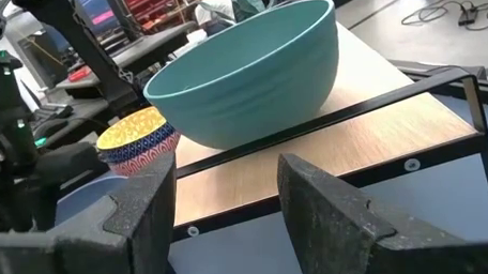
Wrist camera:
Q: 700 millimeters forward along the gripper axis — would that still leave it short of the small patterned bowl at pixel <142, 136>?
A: no
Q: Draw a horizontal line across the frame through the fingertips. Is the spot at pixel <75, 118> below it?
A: No.
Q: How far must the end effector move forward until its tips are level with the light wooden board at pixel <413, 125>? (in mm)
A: 93 millimeters.
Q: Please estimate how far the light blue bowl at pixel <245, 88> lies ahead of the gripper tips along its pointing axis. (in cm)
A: That'd be 11.0 centimeters.
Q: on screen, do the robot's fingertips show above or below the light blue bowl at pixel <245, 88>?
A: In the image, the robot's fingertips are below the light blue bowl at pixel <245, 88>.
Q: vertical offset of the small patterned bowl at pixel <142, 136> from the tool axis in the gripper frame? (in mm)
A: Shift 146 millimeters down.
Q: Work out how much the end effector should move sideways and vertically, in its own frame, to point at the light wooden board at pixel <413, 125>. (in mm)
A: Move the gripper 119 millimeters to the right and 27 millimeters down.
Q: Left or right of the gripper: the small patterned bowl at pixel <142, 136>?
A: Pretty sure it's left.
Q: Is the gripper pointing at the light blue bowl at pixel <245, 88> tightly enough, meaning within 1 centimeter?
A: no
